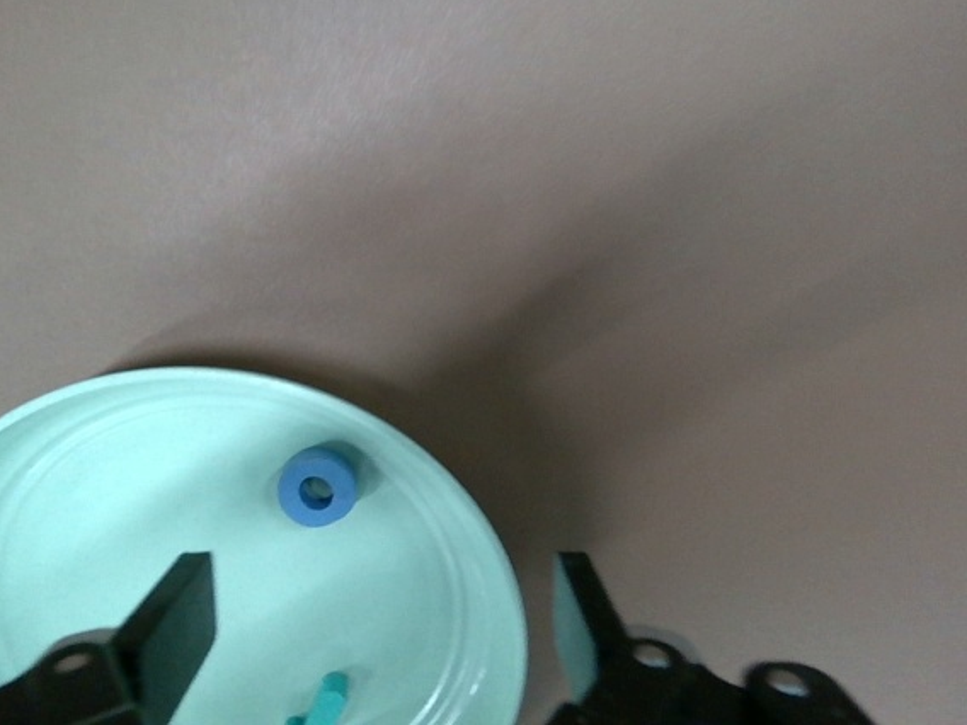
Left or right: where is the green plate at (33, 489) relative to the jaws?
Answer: left
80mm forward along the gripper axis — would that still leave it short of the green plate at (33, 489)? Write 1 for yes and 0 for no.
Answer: 0
